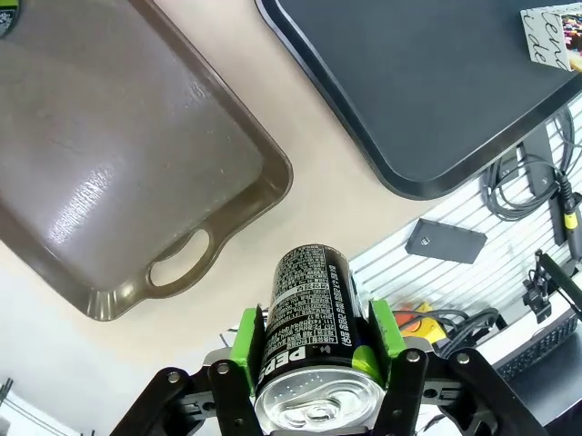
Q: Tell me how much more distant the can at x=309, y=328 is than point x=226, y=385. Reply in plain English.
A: Around 2.6 cm deeper.
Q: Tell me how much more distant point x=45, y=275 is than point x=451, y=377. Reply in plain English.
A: Around 19.5 cm deeper.
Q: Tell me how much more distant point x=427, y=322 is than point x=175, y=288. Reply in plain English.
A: Around 26.4 cm deeper.
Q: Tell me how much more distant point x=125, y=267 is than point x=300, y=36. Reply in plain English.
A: Around 9.7 cm deeper.
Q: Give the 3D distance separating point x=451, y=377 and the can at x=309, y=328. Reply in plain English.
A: About 5.6 cm, straight-line.
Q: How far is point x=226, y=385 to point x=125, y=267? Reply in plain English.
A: I get 26.7 cm.
